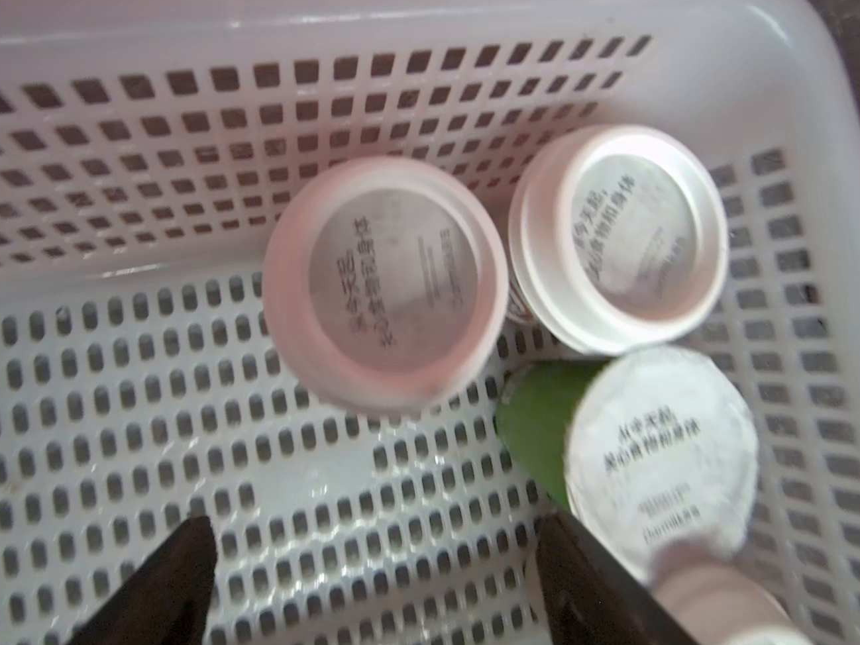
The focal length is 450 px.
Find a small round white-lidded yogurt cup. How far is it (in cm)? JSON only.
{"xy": [384, 263], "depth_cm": 13.3}
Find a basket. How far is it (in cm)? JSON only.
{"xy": [31, 158], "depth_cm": 12.1}
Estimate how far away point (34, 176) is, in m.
0.13
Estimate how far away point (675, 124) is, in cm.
16.3
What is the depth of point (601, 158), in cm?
14.2
